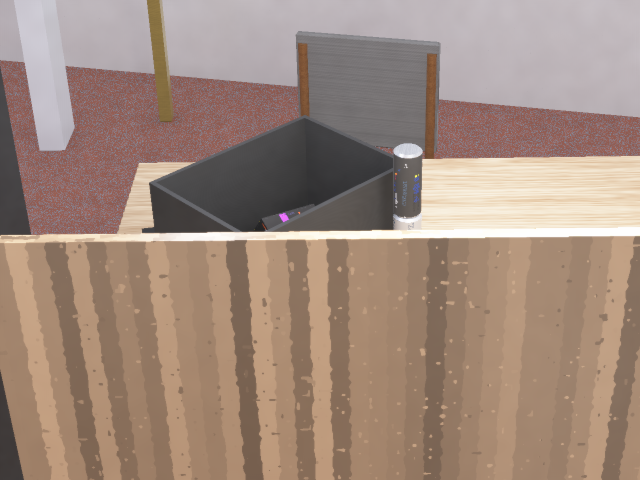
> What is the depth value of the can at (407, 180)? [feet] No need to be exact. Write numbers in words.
seven feet
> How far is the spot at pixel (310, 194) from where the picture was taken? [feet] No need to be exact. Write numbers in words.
eight feet
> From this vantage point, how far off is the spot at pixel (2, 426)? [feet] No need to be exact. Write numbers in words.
nine feet
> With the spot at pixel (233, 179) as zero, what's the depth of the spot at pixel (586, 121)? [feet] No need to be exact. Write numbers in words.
eight feet
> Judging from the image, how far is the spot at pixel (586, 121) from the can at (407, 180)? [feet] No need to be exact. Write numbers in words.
nine feet
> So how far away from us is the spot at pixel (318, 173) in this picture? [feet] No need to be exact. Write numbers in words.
eight feet
